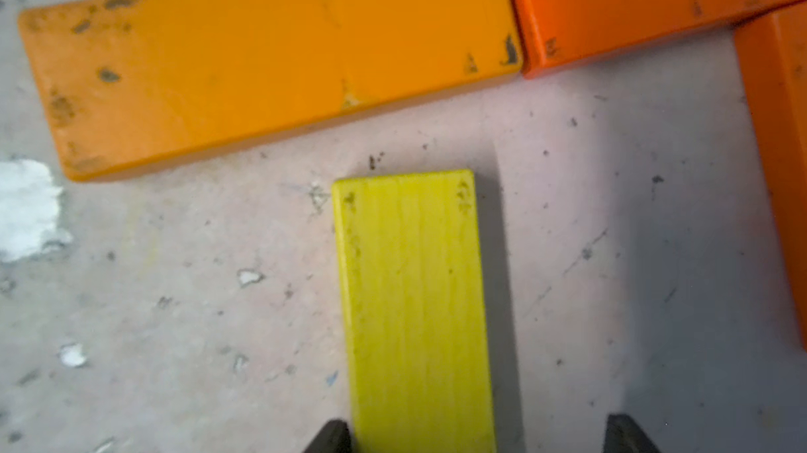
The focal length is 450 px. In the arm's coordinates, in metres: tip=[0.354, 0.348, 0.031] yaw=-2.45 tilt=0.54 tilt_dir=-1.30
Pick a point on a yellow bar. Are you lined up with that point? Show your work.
Yellow bar: at (416, 320)
Going straight down, the gripper lands at: (469, 436)
Error right in the image ≈ -0.012 m
Error up in the image ≈ 0.025 m
Image right, in the arm's axes = (cos(yaw), sin(yaw)) = (cos(-2.45), sin(-2.45)) = (-0.770, -0.638)
Image up, in the arm's axes = (-sin(yaw), cos(yaw)) = (0.638, -0.770)
Move = error right × image right + error up × image up = -0.012 × (-0.770, -0.638) + 0.025 × (0.638, -0.770) = (0.025, -0.012) m
Target = tip + move = (0.354, 0.348) + (0.025, -0.012) = (0.379, 0.336) m
Length of the move = √(0.025² + (-0.012)²) = 0.028 m
Lined up (within 0.02 m)? 0.028 ≥ 0.02, so no
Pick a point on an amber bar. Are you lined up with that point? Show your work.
Amber bar: at (265, 59)
Going straight down, the gripper lands at: (469, 436)
Error right in the image ≈ -0.042 m
Error up in the image ≈ 0.072 m
Image right, in the arm's axes = (cos(yaw), sin(yaw)) = (cos(-2.45), sin(-2.45)) = (-0.770, -0.638)
Image up, in the arm's axes = (-sin(yaw), cos(yaw)) = (0.638, -0.770)
Move = error right × image right + error up × image up = -0.042 × (-0.770, -0.638) + 0.072 × (0.638, -0.770) = (0.078, -0.029) m
Target = tip + move = (0.354, 0.348) + (0.078, -0.029) = (0.432, 0.319) m
Length of the move = √(0.078² + (-0.029)²) = 0.083 m
Lined up (within 0.02 m)? 0.083 ≥ 0.02, so no
